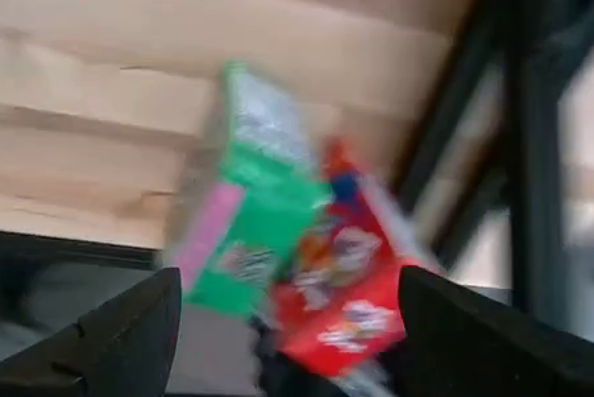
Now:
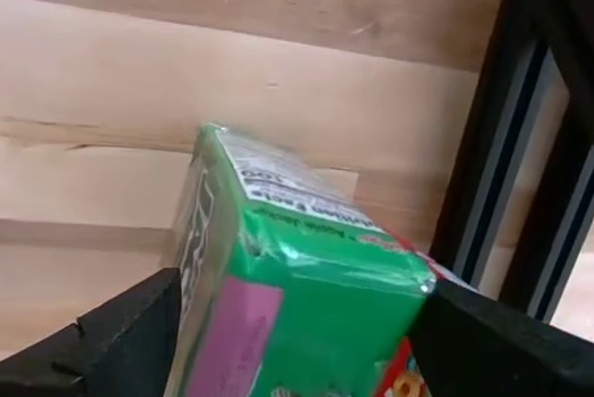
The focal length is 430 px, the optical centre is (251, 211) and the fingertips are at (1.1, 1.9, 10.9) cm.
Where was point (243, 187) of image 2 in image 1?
[234, 125]
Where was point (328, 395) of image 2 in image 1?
[265, 248]
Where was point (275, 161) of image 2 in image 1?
[268, 105]
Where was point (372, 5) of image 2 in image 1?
out of view
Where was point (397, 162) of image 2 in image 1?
[373, 102]
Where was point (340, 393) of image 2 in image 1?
[271, 248]
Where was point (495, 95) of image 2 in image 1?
[458, 59]
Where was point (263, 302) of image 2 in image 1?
[232, 194]
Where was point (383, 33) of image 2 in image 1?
out of view
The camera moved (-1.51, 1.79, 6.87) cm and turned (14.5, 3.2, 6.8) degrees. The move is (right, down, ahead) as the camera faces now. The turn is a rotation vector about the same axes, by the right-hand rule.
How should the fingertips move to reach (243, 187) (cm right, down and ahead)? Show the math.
In image 1: (234, 125)
Lens distortion: small
With the camera's turn undone = (234, 125) rotated by (-14.5, -3.2, -6.8) degrees = (207, 239)
Parallax in y = 239 - 187 = 52 px
Pixels from centre = 239 - 211 = 28 px
Depth = (focal length * move down - pixels from centre * move ahead) / parallax = (430 * 1.79 - 28 * 6.87) / 52 = (769.7 - 192.36) / 52 = 577.34 / 52 = 11.1 cm
Right of the camera = (x - centre x) * depth / focal length = (243 - 251) * 11.1 / 430 = -0.2 cm
Down from the camera = (y - centre y) * depth / focal length = (187 - 211) * 11.1 / 430 = -0.6 cm
Offset = (right, down, depth) - fingertips = (-0.2, -0.6, 11.1) - (1.1, 1.9, 10.9) = (-1.3, -2.5, 0.2) cm
Between the fingers? no
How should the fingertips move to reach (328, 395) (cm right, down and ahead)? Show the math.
In image 1: (265, 248)
Lens distortion: small
With the camera's turn undone = (265, 248) rotated by (-14.5, -3.2, -6.8) degrees = (252, 362)
Parallax in x = 252 - 328 = -76 px
Pixels from centre = 252 - 251 = 1 px
Depth = (focal length * move right - pixels from centre * move ahead) / parallax = (430 * (-1.51) - 1 * 6.87) / (-76) = (-649.3 - 6.87) / (-76) = -656.17 / (-76) = 8.6 cm
Right of the camera = (x - centre x) * depth / focal length = (328 - 251) * 8.6 / 430 = 1.5 cm
Down from the camera = (y - centre y) * depth / focal length = (395 - 211) * 8.6 / 430 = 3.7 cm
Offset = (right, down, depth) - fingertips = (1.5, 3.7, 8.6) - (1.1, 1.9, 10.9) = (0.4, 1.8, -2.3) cm
Between the fingers? maybe
